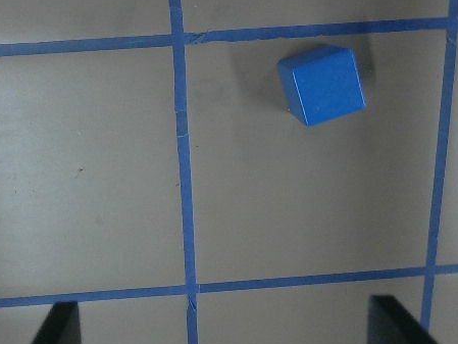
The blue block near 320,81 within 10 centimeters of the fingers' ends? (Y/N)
N.

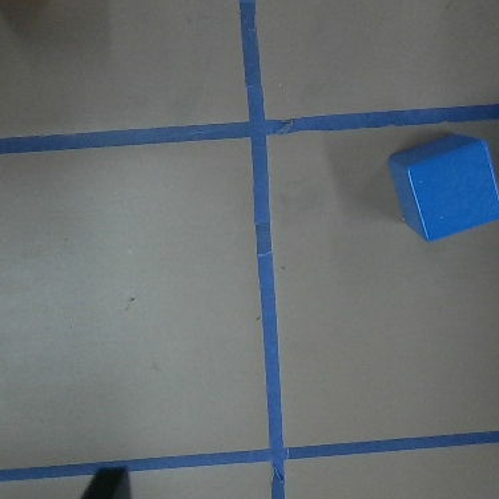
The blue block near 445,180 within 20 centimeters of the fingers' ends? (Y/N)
N.

